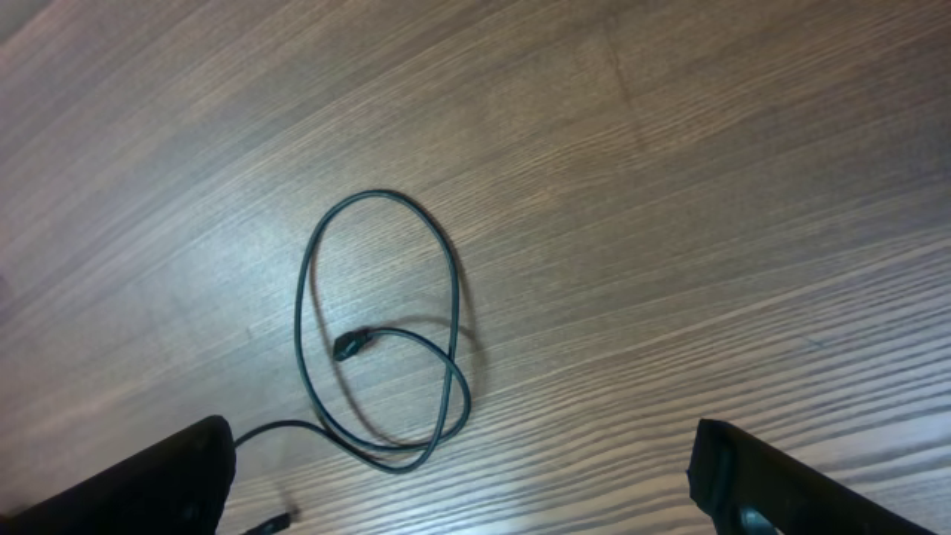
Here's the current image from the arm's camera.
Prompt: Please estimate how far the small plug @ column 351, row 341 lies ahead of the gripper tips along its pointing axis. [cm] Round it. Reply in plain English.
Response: The remaining forward travel before the fingers are even with the small plug @ column 351, row 341 is 28cm.

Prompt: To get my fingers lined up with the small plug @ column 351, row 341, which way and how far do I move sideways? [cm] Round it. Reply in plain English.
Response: The off-center distance of the small plug @ column 351, row 341 from the gripper centerline is 10cm left.

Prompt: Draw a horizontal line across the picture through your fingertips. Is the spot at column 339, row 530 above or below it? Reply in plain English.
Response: The spot at column 339, row 530 appears below the fingertips in the picture.

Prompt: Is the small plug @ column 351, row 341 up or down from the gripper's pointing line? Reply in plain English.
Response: For pointing at the small plug @ column 351, row 341, the required vertical shift in the gripper frame is down.

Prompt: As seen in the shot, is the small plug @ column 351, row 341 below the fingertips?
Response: No.

